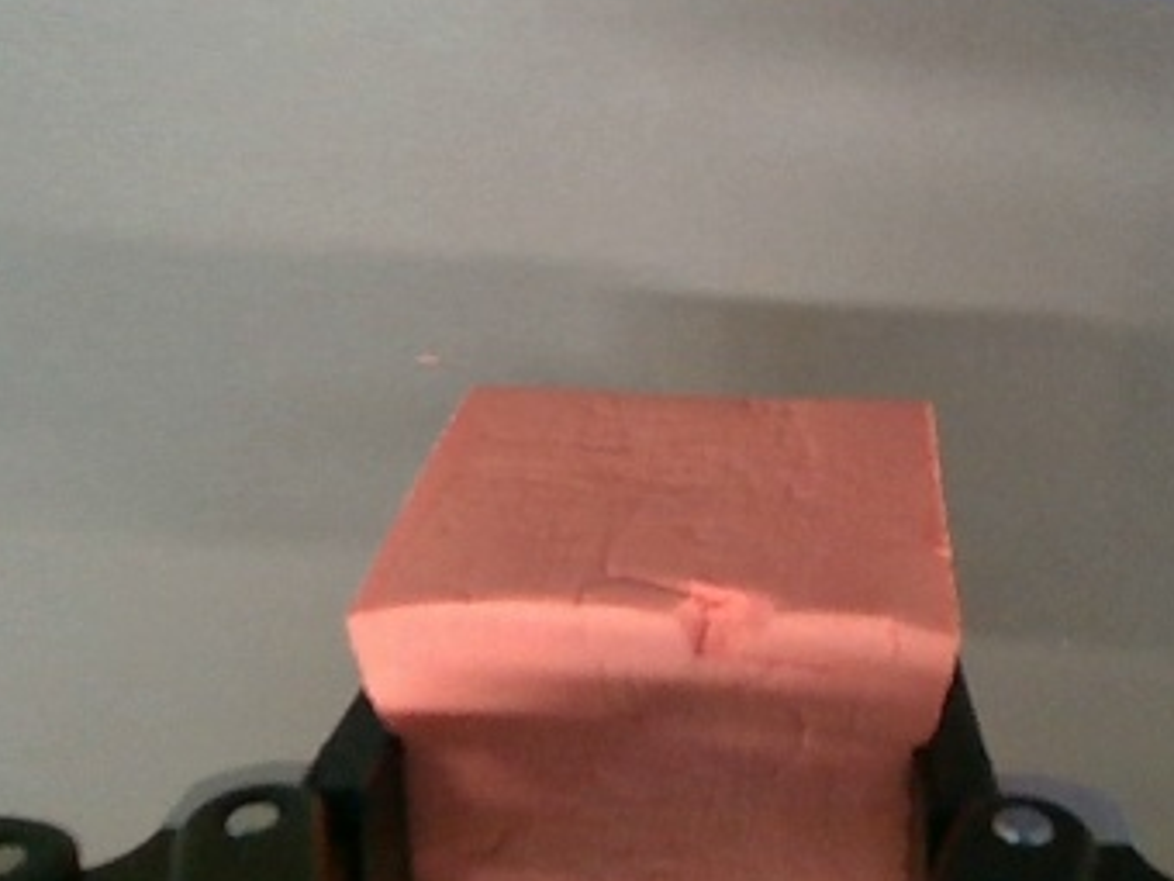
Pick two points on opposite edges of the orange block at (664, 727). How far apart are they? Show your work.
Real size ≈ 5.5 cm
Edges: (395, 727), (934, 727)
Size in pixels = 934 - 395 = 539 px
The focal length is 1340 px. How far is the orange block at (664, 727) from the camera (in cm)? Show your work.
Depth = focal length * real size / size in pixels = 1340 * 5.5 / 539 = 13.7 cm
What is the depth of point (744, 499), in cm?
15.5
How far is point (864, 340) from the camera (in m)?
0.249
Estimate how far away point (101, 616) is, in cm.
27.2
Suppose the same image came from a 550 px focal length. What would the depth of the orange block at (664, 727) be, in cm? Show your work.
Depth = focal length * real size / size in pixels = 550 * 5.5 / 539 = 5.6 cm
